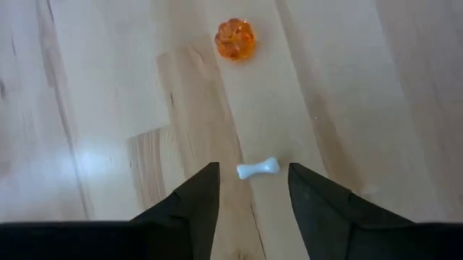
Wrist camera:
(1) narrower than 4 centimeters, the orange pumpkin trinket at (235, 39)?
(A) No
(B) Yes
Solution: (B) Yes
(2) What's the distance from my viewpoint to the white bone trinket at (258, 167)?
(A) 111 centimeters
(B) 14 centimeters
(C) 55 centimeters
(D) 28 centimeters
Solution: (B) 14 centimeters
